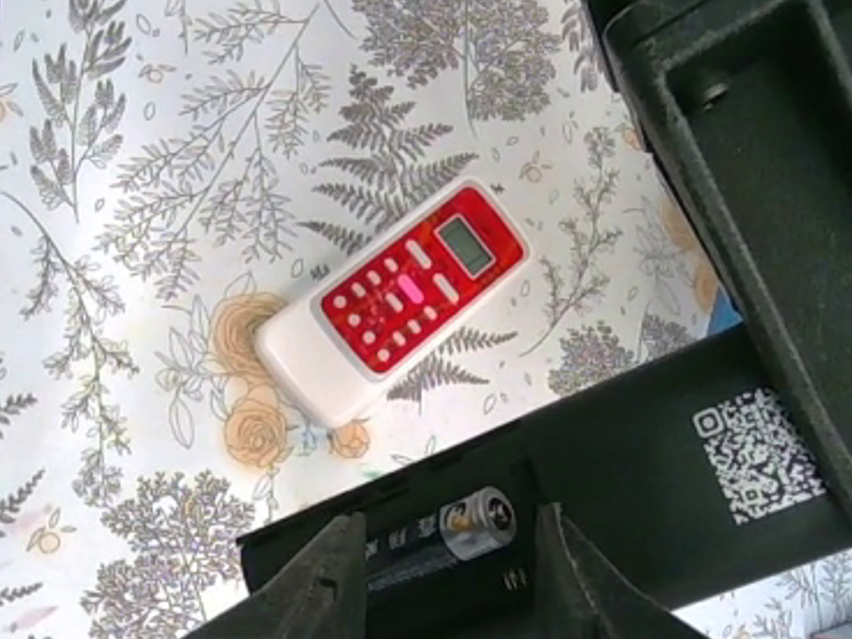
Which sits nearest the claw tips: the remote control or the battery?
=> the battery
